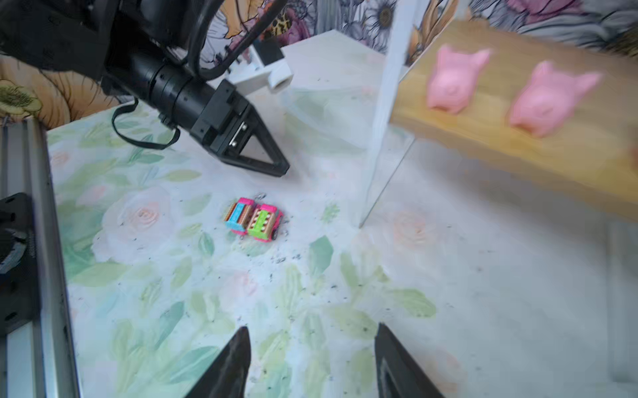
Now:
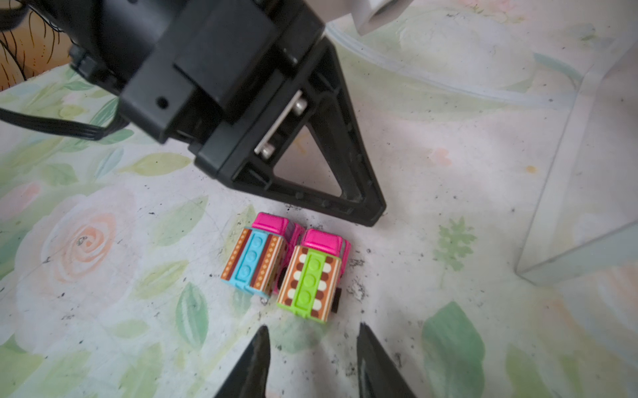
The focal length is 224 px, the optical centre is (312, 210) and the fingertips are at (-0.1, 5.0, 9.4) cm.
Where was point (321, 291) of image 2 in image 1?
[265, 224]
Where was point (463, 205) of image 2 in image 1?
[337, 197]
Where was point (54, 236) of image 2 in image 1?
[124, 212]
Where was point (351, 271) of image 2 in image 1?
[283, 225]
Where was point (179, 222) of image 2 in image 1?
[196, 205]
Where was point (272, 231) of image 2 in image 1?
[246, 203]
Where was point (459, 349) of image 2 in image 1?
[323, 251]
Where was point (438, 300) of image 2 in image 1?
[319, 235]
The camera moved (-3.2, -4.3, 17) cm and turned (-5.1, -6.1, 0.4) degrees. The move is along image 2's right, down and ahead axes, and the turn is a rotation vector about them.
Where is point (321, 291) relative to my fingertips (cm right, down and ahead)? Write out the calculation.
Match in image 1: (265, 224)
Lens distortion: small
Without the rotation = (265, 224) rotated by (5.1, 6.1, -0.4) degrees = (290, 204)
Shift in y = 204 - 291 = -87 px
Pixels from centre = 204 - 210 = -6 px
Depth = (focal length * move down - pixels from centre * move ahead) / shift = (224 * (-4.3) - (-6) * 17) / (-87) = (-963.2 - (-102)) / (-87) = -861.2 / (-87) = 9.9 cm
Right of the camera ~ 0.4 cm
Down from the camera ~ 3.4 cm
From the fingertips = (right, down, depth) - fingertips = (0.4, 3.4, 9.9) - (-0.1, 5.0, 9.4) = (0.5, -1.6, 0.5) cm
If I closed now, would that point be between the fingertips? maybe
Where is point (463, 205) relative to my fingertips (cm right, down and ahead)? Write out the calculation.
Match in image 1: (337, 197)
Lens distortion: small
Without the rotation = (337, 197) rotated by (5.1, 6.1, -0.4) degrees = (362, 176)
Shift in x = 362 - 463 = -101 px
Pixels from centre = 362 - 312 = 50 px
Depth = (focal length * move right - pixels from centre * move ahead) / shift = (224 * (-3.2) - 50 * 17) / (-101) = (-716.8 - 850) / (-101) = -1566.8 / (-101) = 15.5 cm
Right of the camera = (x - centre x) * depth / focal length = (463 - 312) * 15.5 / 224 = 10.4 cm
Down from the camera = (y - centre y) * depth / focal length = (205 - 210) * 15.5 / 224 = -0.3 cm
From the fingertips = (right, down, depth) - fingertips = (10.4, -0.3, 15.5) - (-0.1, 5.0, 9.4) = (10.5, -5.3, 6.1) cm
If I closed now, would that point be between the fingertips? no
